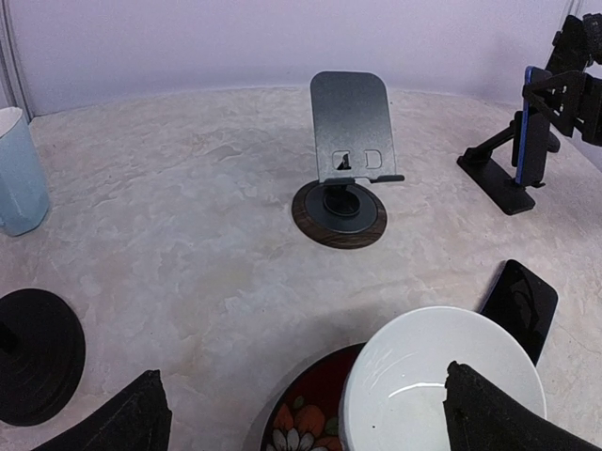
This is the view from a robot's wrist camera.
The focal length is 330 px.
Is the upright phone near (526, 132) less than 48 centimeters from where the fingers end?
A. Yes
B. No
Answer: A. Yes
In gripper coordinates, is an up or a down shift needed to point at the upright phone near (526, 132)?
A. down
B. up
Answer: B. up
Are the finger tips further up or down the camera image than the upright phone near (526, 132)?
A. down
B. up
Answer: A. down
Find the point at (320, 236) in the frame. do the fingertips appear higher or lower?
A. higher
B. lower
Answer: B. lower
